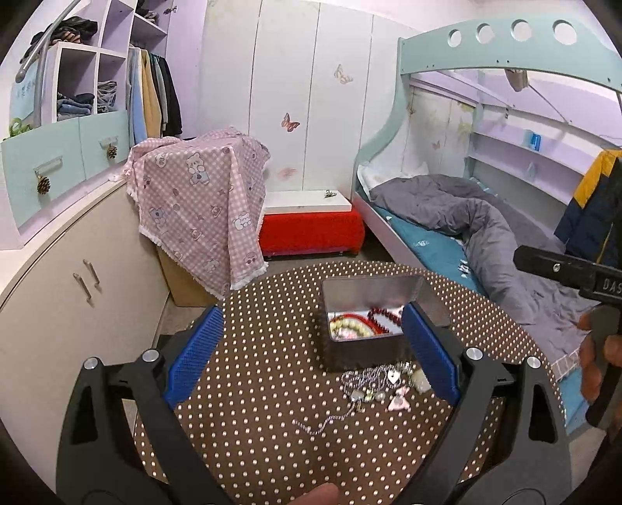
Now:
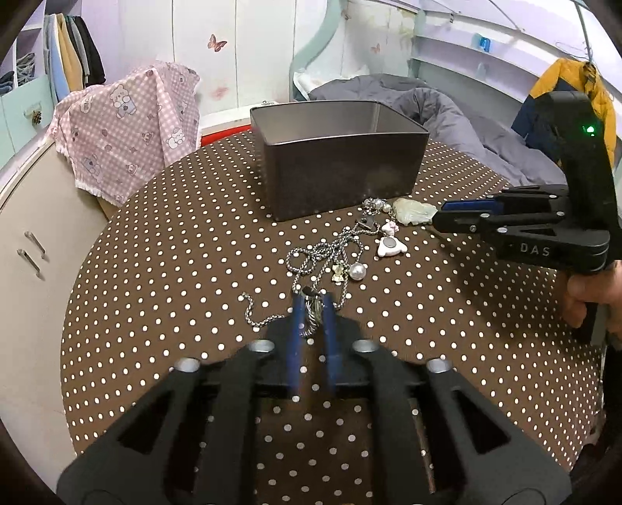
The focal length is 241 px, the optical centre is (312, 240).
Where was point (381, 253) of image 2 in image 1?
[390, 408]
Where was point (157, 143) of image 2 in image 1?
[223, 218]
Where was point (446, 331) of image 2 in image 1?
[416, 461]
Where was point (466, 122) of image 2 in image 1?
[510, 238]
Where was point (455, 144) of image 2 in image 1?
[495, 264]
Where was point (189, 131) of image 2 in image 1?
[254, 209]
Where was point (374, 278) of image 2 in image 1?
[381, 423]
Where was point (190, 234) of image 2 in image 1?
[262, 369]
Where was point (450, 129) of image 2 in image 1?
[494, 247]
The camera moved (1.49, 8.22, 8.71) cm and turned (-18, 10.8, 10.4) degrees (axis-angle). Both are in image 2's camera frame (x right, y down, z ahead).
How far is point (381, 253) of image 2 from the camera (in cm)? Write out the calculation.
Same point in image 1: (390, 408)
Lens distortion: too large to triangulate
Depth by eye ≈ 16.6 cm
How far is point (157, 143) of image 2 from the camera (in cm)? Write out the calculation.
Same point in image 1: (223, 218)
Lens distortion: too large to triangulate
Depth by eye ≈ 70.0 cm
